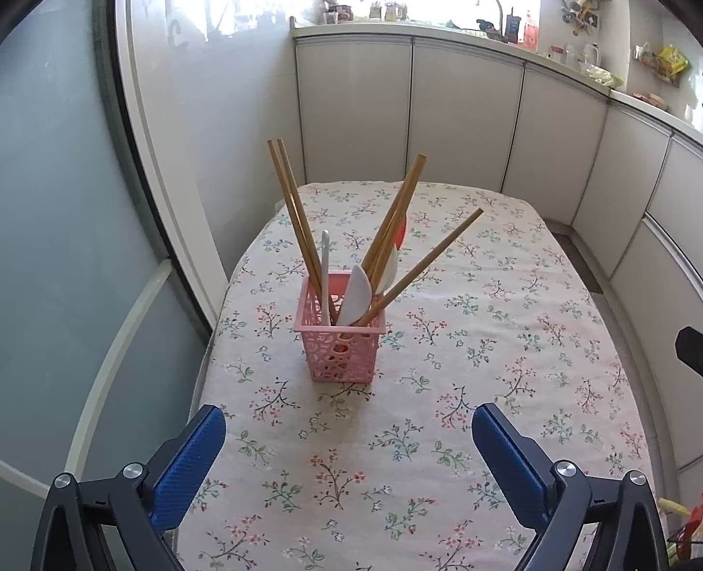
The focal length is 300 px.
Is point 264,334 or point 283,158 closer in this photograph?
point 283,158

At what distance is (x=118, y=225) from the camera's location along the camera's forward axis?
0.695 ft

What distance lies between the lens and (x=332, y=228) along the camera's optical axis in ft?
1.793

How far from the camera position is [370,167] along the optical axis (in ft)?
3.649

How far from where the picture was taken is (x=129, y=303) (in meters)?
0.230

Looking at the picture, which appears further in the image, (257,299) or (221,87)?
(221,87)

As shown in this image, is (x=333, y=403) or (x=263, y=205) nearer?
(x=333, y=403)

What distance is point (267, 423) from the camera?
27.9cm

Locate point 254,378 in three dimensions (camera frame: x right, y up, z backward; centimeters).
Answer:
(-11.2, -10.5, -31.7)

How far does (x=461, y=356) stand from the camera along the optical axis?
34.2cm

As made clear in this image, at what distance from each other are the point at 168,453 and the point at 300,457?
0.224 m

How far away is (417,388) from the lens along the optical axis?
312mm

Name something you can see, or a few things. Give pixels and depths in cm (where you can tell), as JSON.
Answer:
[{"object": "red-and-white spoon", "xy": [399, 238]}, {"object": "floral tabletop", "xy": [445, 417], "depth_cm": 28.5}, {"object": "pink basket", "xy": [341, 342], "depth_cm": 26.3}, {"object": "glass door", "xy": [58, 272]}]

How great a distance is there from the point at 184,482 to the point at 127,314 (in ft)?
0.768

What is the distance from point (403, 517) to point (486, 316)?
284mm

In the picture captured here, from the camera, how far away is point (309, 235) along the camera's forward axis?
26.9 cm

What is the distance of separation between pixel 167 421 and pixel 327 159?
1.073 meters

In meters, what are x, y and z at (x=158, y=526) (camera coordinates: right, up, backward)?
(-0.049, -0.058, -0.043)
